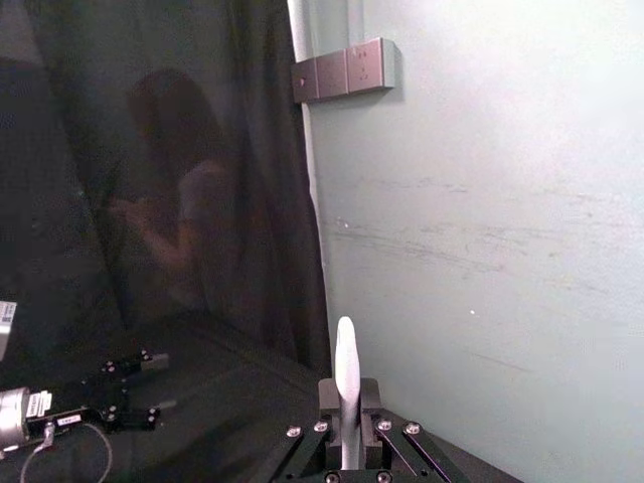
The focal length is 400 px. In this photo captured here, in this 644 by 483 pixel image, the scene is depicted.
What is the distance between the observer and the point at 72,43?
731mm

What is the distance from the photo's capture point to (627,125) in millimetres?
538

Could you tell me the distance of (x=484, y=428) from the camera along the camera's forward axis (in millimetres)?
818

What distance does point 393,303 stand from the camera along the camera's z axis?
91.5 centimetres

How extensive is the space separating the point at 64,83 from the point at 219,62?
30.8 centimetres

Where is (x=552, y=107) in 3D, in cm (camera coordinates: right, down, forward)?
(35.0, -20.4, 59.4)

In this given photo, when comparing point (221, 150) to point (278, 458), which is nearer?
point (278, 458)

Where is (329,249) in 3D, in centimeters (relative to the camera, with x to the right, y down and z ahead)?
(2.1, 1.8, 103.3)

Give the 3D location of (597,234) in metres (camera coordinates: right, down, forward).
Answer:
(0.419, -0.011, 0.597)

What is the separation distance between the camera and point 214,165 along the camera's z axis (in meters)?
0.925

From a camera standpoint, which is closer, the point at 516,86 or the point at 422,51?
the point at 516,86

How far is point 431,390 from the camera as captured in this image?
0.897 metres

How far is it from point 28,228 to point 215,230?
37.1cm

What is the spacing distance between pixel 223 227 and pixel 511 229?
635 mm

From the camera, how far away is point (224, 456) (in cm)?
51.3

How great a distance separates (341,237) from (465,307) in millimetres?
342

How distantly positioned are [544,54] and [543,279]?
35.5 centimetres

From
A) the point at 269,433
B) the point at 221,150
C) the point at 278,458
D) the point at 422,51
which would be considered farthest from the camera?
the point at 221,150

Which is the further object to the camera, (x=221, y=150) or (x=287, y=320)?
(x=287, y=320)

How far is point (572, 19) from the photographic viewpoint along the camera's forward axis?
55.2cm

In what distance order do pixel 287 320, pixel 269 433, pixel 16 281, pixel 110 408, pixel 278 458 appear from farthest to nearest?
pixel 287 320 → pixel 16 281 → pixel 269 433 → pixel 110 408 → pixel 278 458

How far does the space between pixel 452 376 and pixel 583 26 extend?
26.24 inches

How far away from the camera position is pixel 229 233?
97.7 cm
